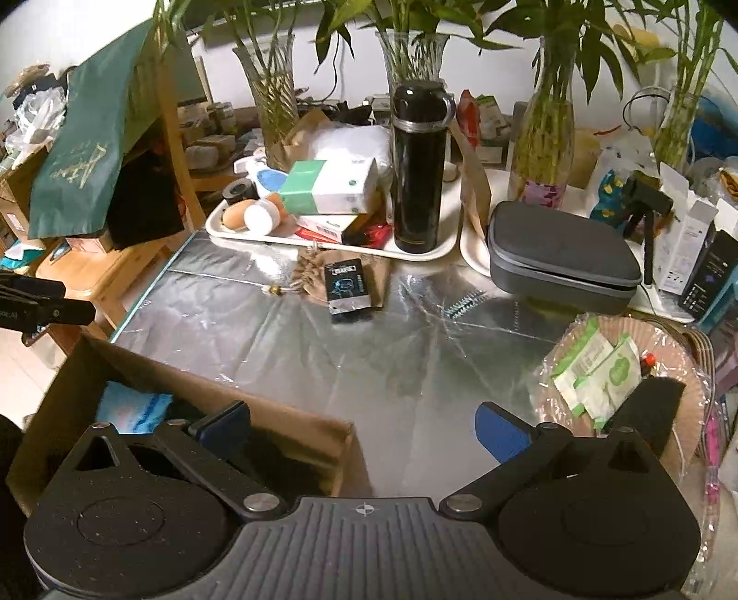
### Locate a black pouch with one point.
(650, 406)

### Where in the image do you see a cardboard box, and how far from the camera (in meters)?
(276, 416), 0.19m

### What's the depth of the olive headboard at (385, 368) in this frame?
I don't see an olive headboard.

